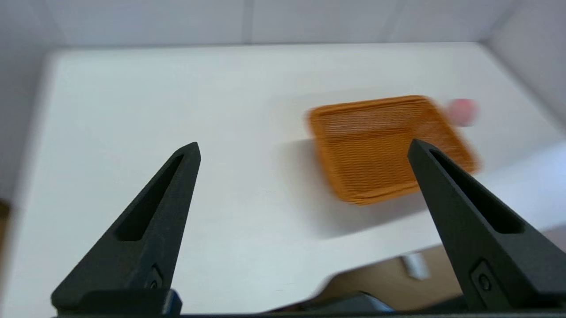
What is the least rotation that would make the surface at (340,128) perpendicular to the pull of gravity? Roughly 75 degrees.
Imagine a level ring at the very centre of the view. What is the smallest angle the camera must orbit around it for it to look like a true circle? Roughly 34 degrees.
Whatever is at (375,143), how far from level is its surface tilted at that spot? Roughly 2 degrees.
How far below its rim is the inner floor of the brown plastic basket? Roughly 8 cm.
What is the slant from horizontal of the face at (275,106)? Roughly 0 degrees.
